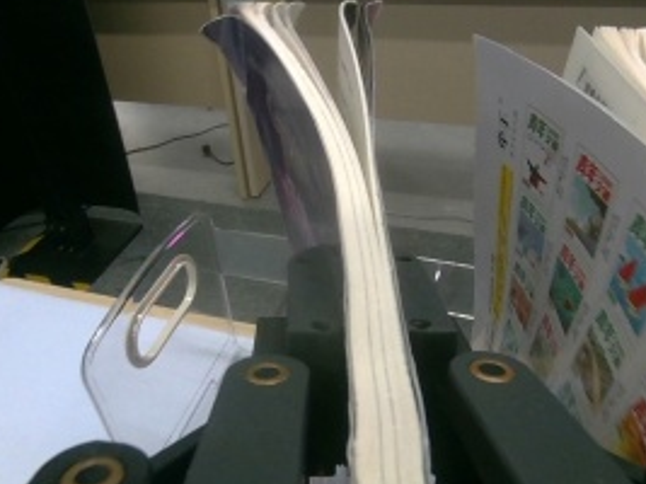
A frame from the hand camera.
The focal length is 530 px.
- please estimate depth for the spot at column 385, row 127
1. 4.2 metres
2. 2.3 metres
- 2
- Tell me how far into the scene the spot at column 521, row 146 sits, measured from the camera.
1. 0.4 metres
2. 0.2 metres
- 2
- What's the camera's distance to the spot at column 443, row 219?
1. 2.6 metres
2. 1.2 metres
3. 3.9 metres
4. 1.7 metres
- 4
- How far away from the viewer does the spot at column 313, row 30 sit?
1. 5.9 metres
2. 1.5 metres
3. 2.9 metres
- 2
- distance from the spot at column 313, row 30 to the spot at column 521, row 146?
1. 1.4 metres
2. 0.8 metres
3. 0.5 metres
4. 0.3 metres
- 1
